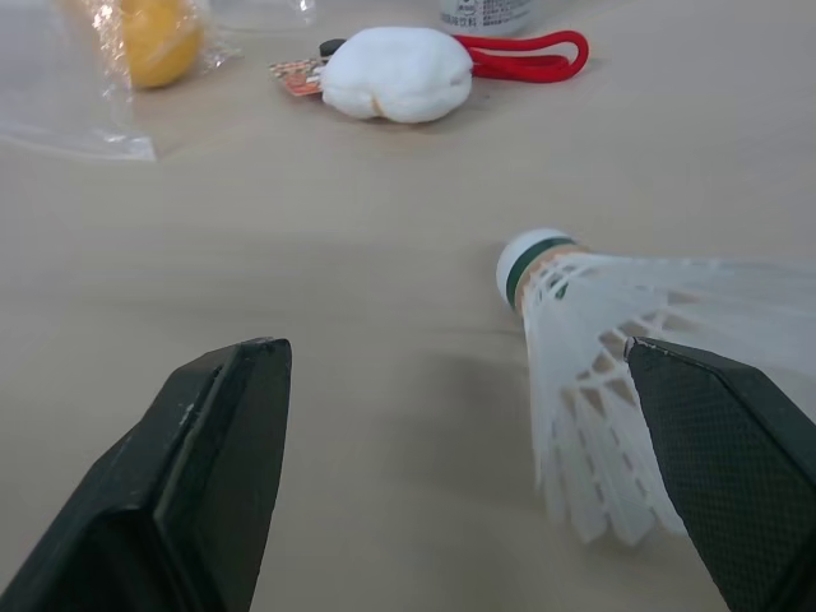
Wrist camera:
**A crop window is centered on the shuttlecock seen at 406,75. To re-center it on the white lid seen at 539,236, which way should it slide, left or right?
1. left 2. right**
2.

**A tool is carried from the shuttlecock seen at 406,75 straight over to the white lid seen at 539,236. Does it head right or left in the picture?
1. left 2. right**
2.

